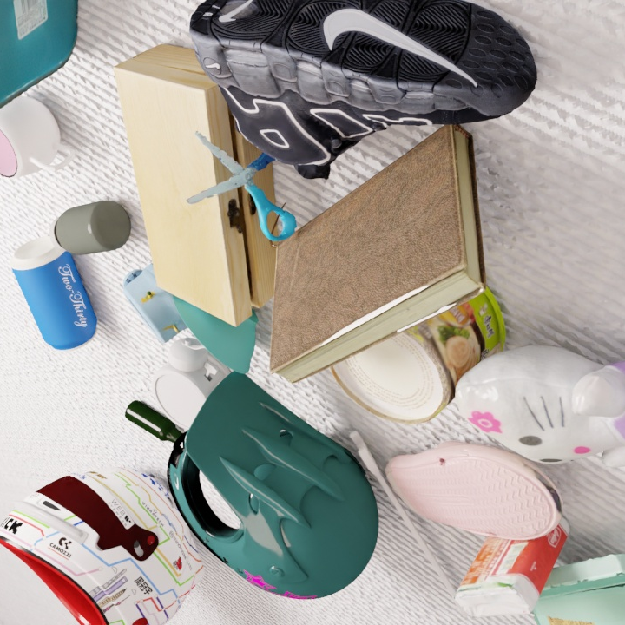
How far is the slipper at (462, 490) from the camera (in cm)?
79.5
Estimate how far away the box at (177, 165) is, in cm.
77.4
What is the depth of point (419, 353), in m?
0.654
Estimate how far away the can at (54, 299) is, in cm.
107.8
